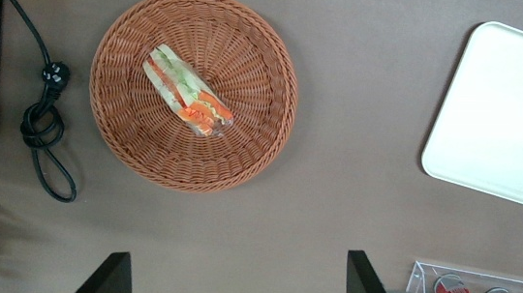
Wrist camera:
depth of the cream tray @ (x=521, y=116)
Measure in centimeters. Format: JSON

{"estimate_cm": 60.9}

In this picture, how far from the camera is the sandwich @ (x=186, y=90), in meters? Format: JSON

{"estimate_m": 0.490}

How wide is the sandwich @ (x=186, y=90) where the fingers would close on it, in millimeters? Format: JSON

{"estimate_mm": 57}

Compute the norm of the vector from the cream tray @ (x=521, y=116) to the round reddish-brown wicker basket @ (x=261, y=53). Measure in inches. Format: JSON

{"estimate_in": 17.1}

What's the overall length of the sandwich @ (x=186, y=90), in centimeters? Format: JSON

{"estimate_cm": 14.5}

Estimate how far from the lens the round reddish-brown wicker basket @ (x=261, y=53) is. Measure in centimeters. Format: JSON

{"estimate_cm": 56.7}

